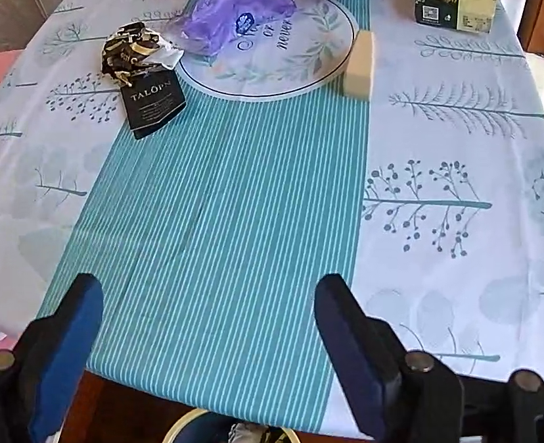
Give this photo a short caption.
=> Gripper over a leaf-patterned tablecloth
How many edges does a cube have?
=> A cube has twelve edges.
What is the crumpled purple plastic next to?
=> It is next to the shiny gold and dark crumpled wrapper.
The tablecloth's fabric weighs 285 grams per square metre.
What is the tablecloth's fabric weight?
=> 285 grams per square metre
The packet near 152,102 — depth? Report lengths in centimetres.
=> 35.9
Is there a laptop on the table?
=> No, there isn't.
